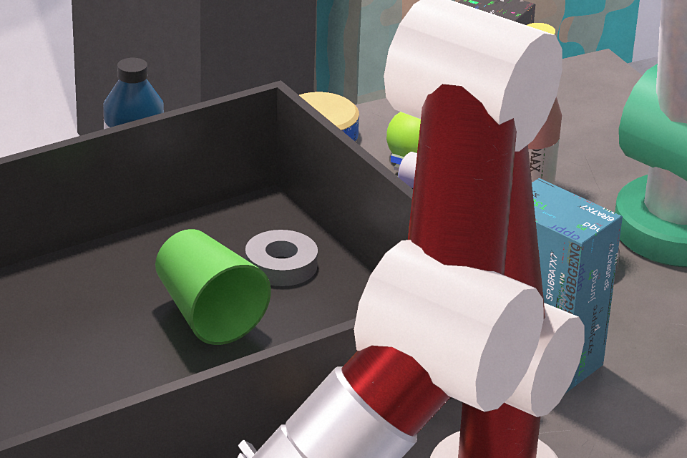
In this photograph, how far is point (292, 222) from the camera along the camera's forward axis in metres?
2.061

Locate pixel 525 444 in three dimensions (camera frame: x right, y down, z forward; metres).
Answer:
(0.149, 0.177, 1.655)

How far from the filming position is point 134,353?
186.6 centimetres

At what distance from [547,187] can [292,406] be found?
316 mm

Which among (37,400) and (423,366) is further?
(37,400)

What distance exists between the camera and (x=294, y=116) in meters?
2.043

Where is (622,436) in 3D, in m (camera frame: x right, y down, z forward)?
(0.248, 0.185, 1.793)

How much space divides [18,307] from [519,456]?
1.763ft

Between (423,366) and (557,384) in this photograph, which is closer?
(423,366)

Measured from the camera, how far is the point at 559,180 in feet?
7.066

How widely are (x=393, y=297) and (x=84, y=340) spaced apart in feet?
2.108

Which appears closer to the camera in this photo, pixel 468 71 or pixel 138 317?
pixel 468 71

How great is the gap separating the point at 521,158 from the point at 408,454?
409 millimetres

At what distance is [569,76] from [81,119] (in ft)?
4.827

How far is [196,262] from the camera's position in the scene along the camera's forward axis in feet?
6.099

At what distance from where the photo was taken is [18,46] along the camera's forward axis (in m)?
3.938

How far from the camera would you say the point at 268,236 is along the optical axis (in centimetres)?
200.4

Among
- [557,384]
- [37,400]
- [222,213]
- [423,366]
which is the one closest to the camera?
[423,366]

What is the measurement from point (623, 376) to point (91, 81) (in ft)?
6.028

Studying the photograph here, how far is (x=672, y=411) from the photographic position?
182.6 cm

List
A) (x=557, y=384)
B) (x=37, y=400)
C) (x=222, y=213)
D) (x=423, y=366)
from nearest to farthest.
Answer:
1. (x=423, y=366)
2. (x=557, y=384)
3. (x=37, y=400)
4. (x=222, y=213)

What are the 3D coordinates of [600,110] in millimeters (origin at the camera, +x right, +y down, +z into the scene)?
(291, -134, 2283)

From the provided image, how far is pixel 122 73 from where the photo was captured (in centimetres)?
201.4
